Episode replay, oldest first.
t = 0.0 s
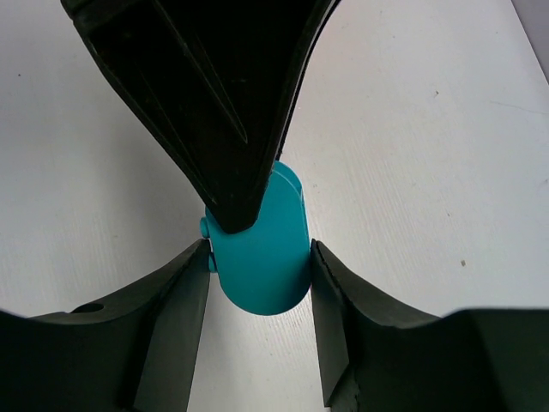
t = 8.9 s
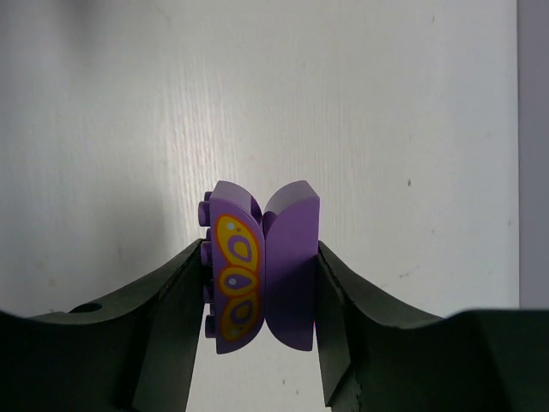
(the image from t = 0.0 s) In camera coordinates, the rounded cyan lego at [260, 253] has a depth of 136 mm.
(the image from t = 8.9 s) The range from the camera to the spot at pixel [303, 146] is 341 mm.
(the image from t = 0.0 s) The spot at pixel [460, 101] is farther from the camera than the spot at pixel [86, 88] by 71 mm.
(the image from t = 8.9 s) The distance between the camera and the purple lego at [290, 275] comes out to 124 mm.
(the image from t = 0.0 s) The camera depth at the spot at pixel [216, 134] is 109 mm.
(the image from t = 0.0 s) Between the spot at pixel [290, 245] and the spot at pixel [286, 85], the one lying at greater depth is the spot at pixel [290, 245].
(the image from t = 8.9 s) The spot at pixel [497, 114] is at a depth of 459 mm.
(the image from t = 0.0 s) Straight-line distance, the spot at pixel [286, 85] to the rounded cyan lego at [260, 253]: 66 mm.
